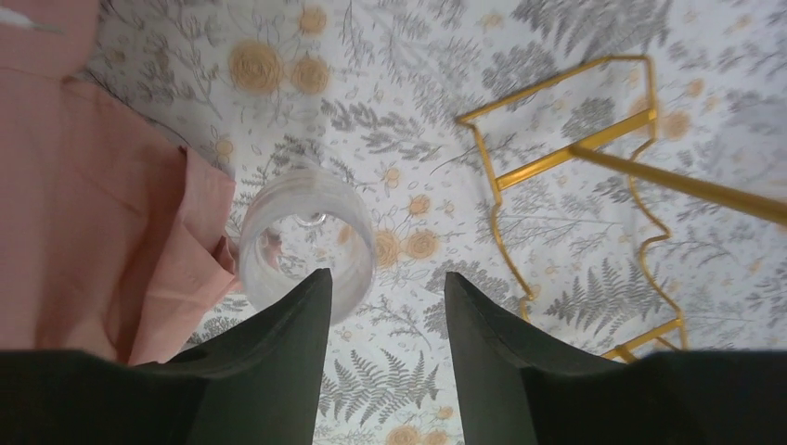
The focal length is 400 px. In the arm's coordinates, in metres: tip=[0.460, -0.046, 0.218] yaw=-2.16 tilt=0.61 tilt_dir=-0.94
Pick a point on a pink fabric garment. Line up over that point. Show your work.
Pink fabric garment: at (119, 266)
Spot straight below the gripper: (336, 179)
Offset right in the picture ≈ -0.141 m
Offset up in the picture ≈ -0.033 m
Picture right, in the arm's axes = (cos(yaw), sin(yaw)) = (cos(-2.16), sin(-2.16)) = (-0.556, -0.831)
Picture up, in the arm's axes = (-sin(yaw), cos(yaw)) = (0.831, -0.556)
Move = offset right · picture right + offset up · picture up = -0.141 · (-0.556, -0.831) + (-0.033) · (0.831, -0.556) = (0.051, 0.136) m
Target = tip + move = (0.460, -0.046) + (0.051, 0.136) = (0.511, 0.090) m
Distance to move = √(0.051² + 0.136²) = 0.145 m
Lined up before moving (within 0.02 m)? 0.145 ≥ 0.02, so no
